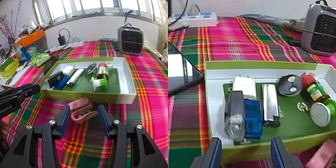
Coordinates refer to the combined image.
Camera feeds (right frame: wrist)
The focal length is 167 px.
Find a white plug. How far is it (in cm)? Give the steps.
Location: (245, 85)
Edges: (232, 85), (255, 89)
Apparent span = √((255 − 232)² + (89 − 85)²) = 23 px
Physical span ≈ 3.2 cm
Distance = focal length × physical span ÷ apparent span = 167 × 3.2 ÷ 23 = 23.2 cm
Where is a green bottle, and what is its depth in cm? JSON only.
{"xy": [318, 98], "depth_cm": 22.6}
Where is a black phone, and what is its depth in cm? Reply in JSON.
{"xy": [173, 68], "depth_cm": 25.8}
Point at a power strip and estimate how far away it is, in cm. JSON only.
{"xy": [203, 21], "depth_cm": 42.2}
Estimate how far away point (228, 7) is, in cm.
52.4
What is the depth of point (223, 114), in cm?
21.4
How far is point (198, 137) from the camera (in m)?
0.18
